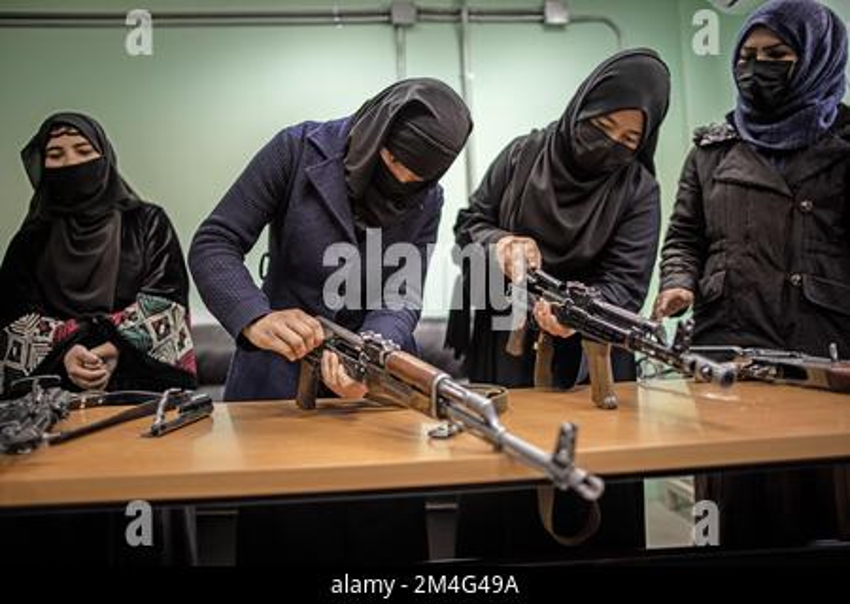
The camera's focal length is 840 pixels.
How far would I have to move to get from the black face veil @ (571,187) to the black face mask @ (388,197) in a straight line (centimeters)?
36 centimeters

